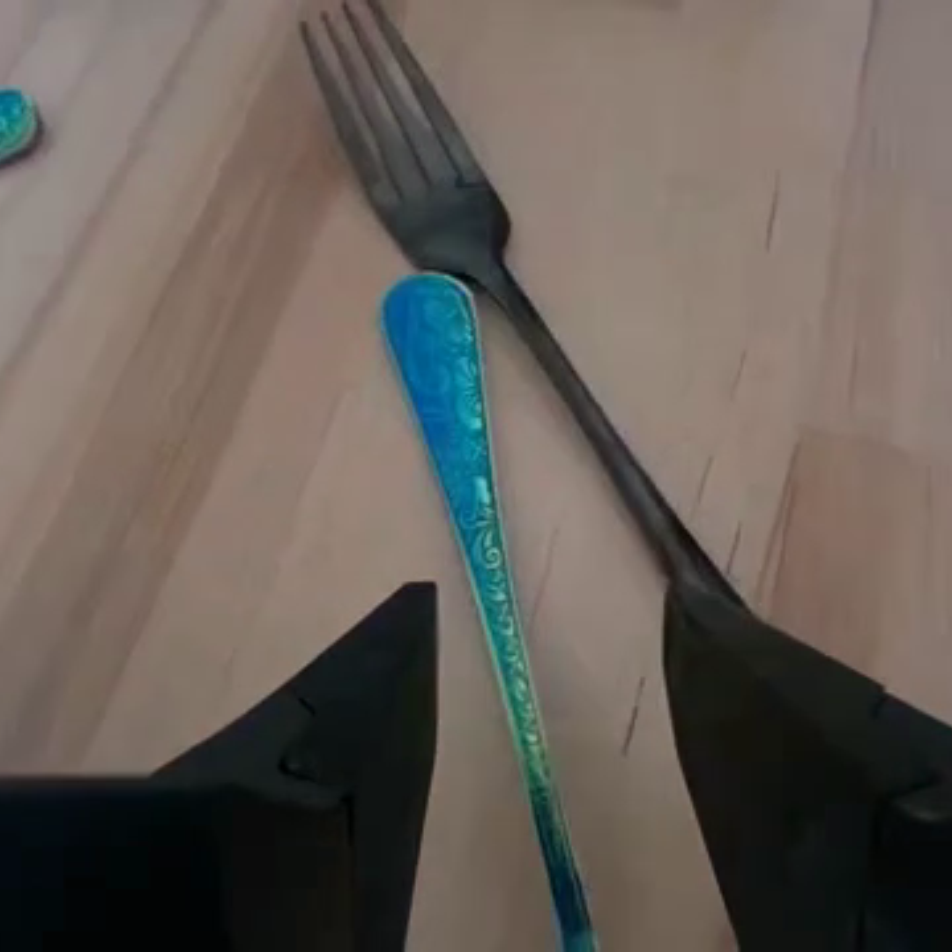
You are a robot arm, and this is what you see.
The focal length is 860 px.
Prompt: Would the fingertips undershoot the dark grey fork near (437, 202) if the gripper advanced 20 cm? True or false?
Response: false

Prompt: Hey, how would you shift the patterned blue handle near (424, 313) so it ends up where the dark grey fork near (437, 202) is? Use the camera's left/right, up/down and forward/back.
Response: right by 0.2 cm, up by 2.6 cm, forward by 0.9 cm

